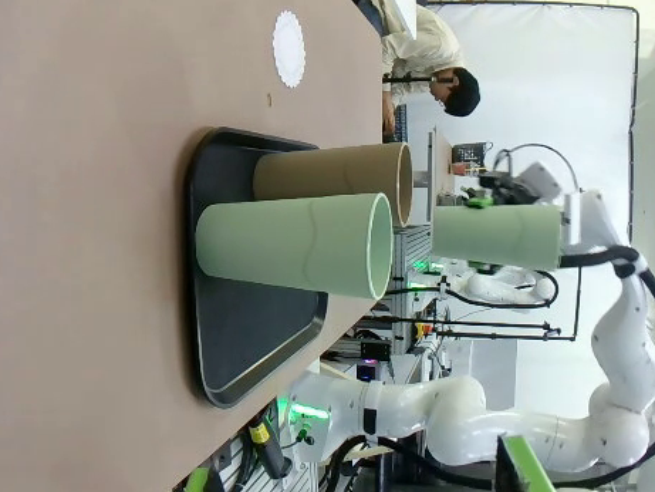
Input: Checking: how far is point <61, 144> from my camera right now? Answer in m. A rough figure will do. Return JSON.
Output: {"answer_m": 0.28}
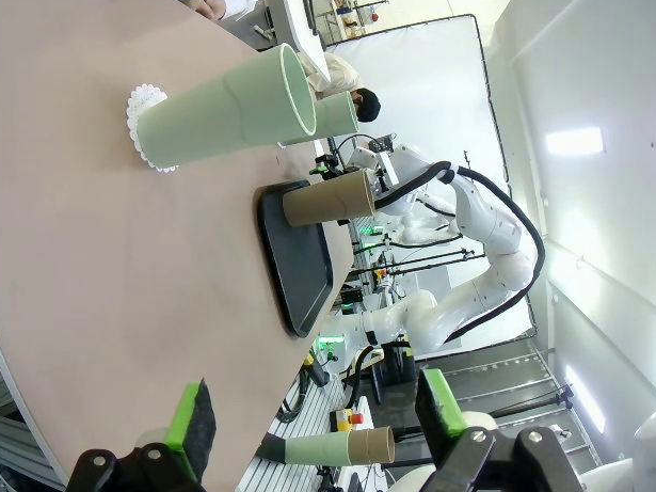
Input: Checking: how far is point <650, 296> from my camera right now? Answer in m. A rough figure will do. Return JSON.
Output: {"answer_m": 2.21}
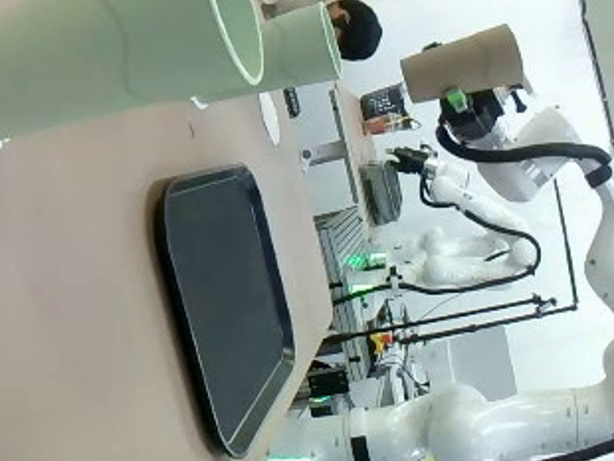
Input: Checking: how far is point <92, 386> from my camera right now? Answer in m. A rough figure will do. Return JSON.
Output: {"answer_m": 0.43}
